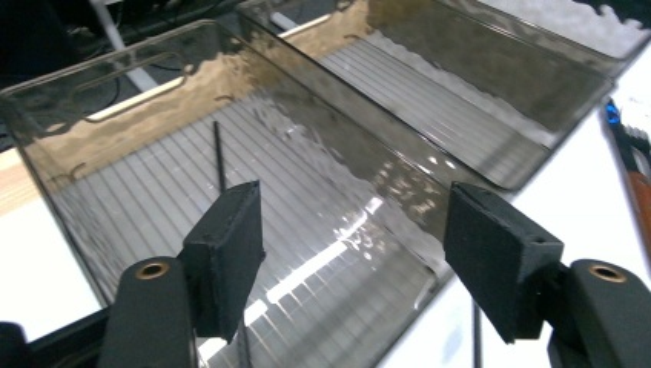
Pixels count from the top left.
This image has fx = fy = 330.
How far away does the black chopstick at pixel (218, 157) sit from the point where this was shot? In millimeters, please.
274
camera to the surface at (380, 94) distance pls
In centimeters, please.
33.4
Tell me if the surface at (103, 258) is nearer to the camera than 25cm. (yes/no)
yes
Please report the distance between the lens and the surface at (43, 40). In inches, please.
42.9
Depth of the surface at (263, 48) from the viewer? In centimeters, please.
26.2
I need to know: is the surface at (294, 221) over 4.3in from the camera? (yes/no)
yes
